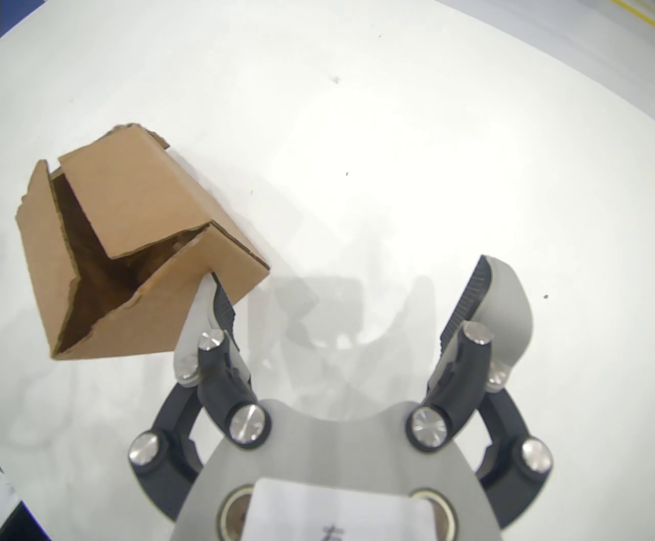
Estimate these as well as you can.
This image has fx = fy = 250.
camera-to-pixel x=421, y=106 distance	22 cm.
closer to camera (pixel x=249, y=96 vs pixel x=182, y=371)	Pixel x=182, y=371.
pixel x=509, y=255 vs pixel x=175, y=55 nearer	Pixel x=509, y=255.
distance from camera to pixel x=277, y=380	16 cm.
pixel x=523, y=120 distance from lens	22 cm.
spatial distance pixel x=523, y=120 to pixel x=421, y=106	10 cm.
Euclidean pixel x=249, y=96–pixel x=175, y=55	11 cm.
